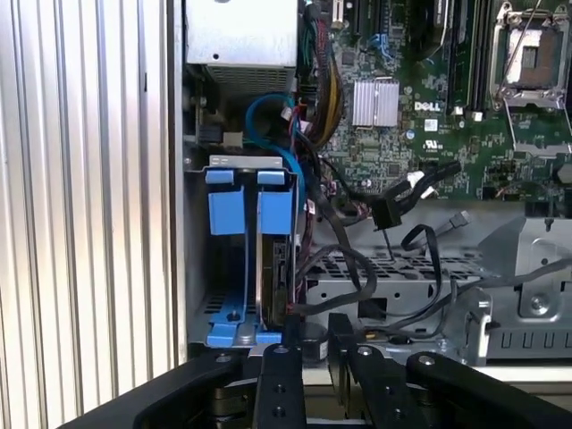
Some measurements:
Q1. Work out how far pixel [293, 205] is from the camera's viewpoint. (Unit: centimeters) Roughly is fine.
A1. About 22 cm

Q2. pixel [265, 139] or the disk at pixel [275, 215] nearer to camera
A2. The disk at pixel [275, 215]

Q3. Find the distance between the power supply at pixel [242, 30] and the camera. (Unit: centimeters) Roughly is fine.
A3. About 20 cm

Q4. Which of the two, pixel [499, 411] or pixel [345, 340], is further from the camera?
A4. Pixel [345, 340]

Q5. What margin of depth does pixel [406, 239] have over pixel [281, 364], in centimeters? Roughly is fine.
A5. About 24 cm

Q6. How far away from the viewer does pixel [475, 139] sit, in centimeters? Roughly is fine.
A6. About 35 cm

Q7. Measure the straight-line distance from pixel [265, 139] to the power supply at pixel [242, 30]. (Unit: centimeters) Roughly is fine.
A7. About 10 cm

